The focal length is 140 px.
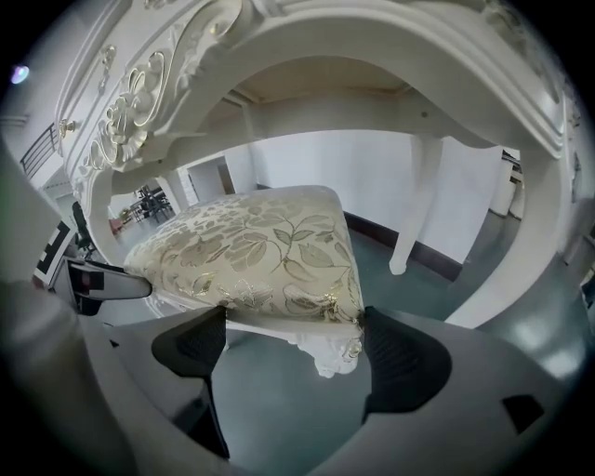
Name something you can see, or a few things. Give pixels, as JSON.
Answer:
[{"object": "cushion", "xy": [250, 246]}]

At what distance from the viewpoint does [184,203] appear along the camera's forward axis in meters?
0.524

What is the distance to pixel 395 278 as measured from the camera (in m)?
0.554

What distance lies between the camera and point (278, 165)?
1.378m

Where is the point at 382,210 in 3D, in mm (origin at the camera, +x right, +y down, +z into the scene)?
(470, -155, 701)

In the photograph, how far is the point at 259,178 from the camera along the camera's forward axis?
192.7cm

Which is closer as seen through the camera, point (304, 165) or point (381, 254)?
point (381, 254)

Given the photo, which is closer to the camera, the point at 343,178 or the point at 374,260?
the point at 374,260

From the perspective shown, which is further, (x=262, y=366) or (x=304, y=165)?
(x=304, y=165)

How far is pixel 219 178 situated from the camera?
6.513 ft

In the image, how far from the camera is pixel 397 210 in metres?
0.627

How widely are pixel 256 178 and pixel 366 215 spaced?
1757mm

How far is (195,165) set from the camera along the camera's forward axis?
58.62 inches

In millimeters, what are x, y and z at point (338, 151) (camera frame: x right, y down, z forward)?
(252, -530, 755)

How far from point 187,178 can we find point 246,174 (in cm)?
79.2

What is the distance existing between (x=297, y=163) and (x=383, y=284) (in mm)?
1079

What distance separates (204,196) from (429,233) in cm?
235.6

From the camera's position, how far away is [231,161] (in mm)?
1407
